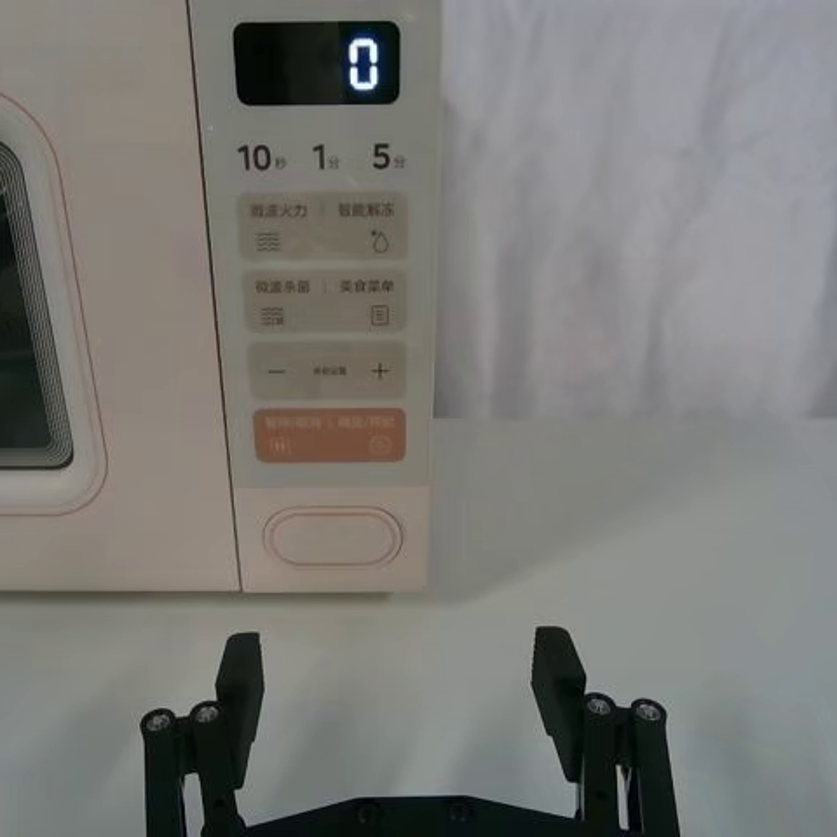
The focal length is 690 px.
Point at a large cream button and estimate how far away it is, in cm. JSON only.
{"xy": [333, 536], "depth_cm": 28.5}
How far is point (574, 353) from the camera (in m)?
0.57
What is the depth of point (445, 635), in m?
0.29
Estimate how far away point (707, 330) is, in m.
0.56
